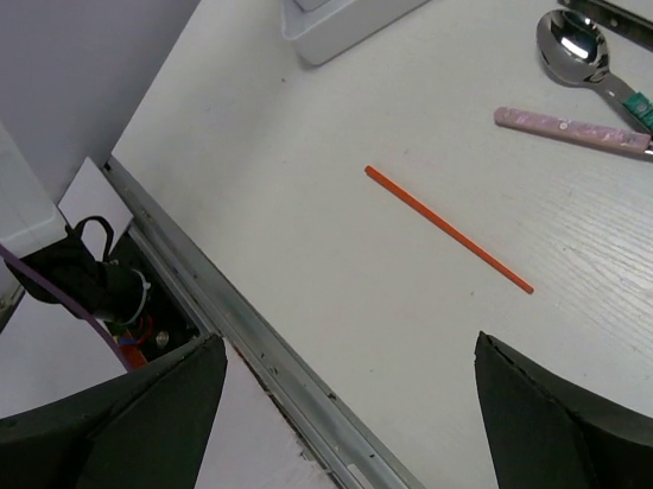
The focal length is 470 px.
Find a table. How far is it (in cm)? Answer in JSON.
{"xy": [287, 261], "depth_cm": 45.2}
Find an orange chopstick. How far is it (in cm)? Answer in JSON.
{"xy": [449, 228], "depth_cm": 36.7}
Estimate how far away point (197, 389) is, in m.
0.125
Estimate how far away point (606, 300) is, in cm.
30.2
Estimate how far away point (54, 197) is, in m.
0.703
